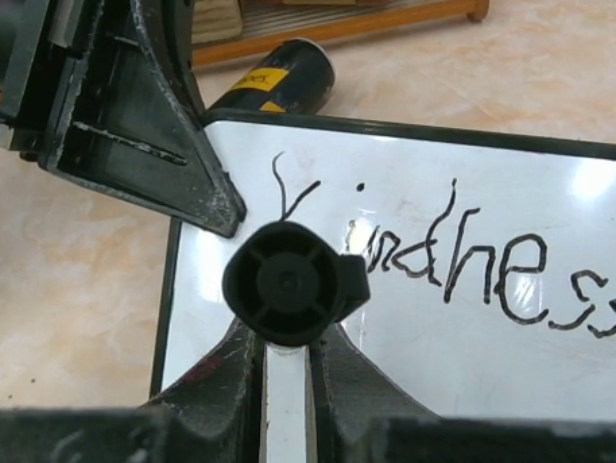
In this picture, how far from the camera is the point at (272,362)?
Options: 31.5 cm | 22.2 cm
22.2 cm

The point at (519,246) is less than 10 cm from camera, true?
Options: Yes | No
No

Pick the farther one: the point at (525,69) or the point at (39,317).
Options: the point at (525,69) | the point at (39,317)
the point at (525,69)

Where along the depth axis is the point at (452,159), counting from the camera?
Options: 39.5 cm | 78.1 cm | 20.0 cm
20.0 cm

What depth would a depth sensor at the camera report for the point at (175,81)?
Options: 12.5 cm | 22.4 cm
22.4 cm

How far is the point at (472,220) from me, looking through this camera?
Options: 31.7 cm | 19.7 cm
19.7 cm

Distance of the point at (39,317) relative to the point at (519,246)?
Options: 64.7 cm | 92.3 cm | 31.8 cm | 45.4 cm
31.8 cm

